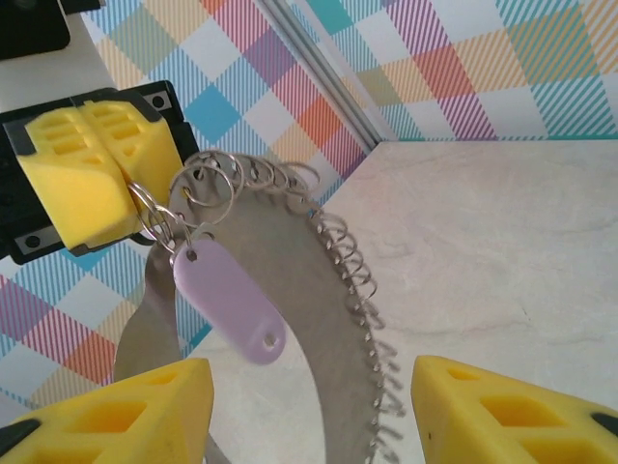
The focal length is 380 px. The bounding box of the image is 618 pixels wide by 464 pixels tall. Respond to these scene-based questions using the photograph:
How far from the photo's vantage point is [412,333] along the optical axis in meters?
0.46

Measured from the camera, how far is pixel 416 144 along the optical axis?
2.511 feet

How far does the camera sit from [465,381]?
75mm

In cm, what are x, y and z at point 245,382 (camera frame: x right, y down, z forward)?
(-9.3, 23.7, 60.2)

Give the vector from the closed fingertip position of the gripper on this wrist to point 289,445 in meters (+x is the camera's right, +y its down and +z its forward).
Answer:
(-0.020, 0.225, 0.371)

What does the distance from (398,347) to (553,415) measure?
16.37 inches

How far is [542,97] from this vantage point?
0.51 m

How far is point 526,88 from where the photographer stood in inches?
20.40

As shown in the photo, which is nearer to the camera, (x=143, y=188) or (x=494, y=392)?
(x=494, y=392)

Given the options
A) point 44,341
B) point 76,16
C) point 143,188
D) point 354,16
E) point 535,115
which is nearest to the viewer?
point 143,188

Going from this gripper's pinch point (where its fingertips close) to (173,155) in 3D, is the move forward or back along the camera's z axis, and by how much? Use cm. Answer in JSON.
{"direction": "forward", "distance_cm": 4.6}

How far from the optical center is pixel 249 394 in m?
0.57

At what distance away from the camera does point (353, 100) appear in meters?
0.86

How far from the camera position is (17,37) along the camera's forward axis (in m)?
0.15

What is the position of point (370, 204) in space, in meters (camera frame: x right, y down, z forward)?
(0.125, -0.055, 0.723)

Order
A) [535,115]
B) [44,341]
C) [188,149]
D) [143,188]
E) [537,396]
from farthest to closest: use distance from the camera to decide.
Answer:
[44,341], [535,115], [188,149], [143,188], [537,396]

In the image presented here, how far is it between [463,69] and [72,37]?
0.56 metres

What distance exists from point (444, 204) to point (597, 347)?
0.978ft

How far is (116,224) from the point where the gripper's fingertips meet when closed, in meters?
0.08

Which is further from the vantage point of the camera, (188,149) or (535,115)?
(535,115)

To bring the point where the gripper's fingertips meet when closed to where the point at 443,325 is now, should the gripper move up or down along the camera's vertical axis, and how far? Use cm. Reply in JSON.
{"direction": "down", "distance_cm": 7.2}

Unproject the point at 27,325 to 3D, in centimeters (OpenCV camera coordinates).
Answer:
(-51.7, 17.1, 70.1)

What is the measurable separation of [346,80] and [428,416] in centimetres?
83.5

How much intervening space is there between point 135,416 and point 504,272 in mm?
448

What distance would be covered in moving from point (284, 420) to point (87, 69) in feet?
1.51

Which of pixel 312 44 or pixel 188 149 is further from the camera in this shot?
pixel 312 44

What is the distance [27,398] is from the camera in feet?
2.37
